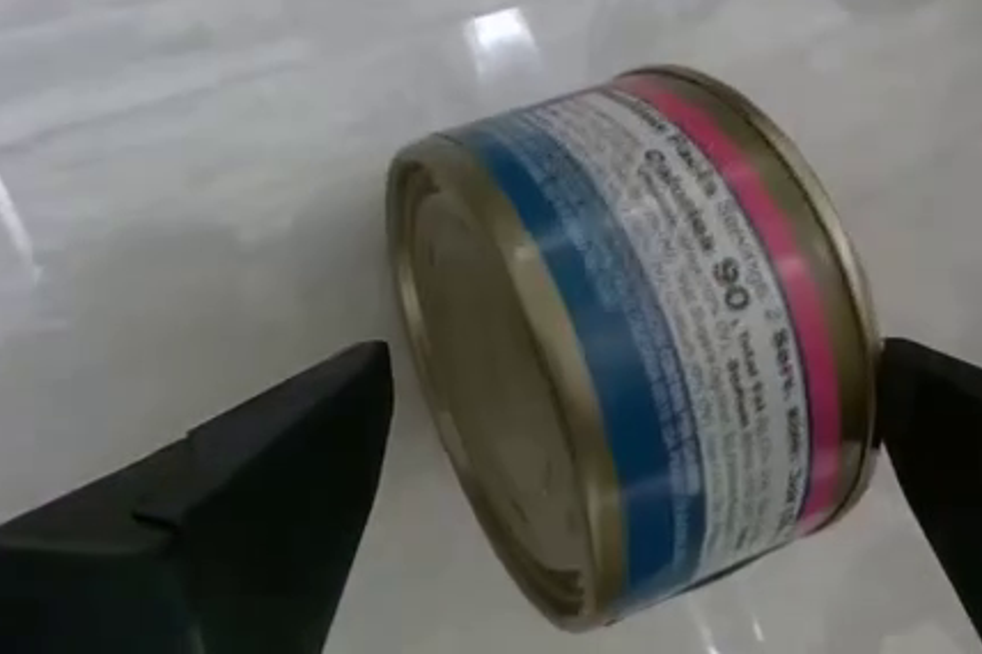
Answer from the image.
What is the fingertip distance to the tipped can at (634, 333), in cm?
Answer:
Roughly 2.3 cm.
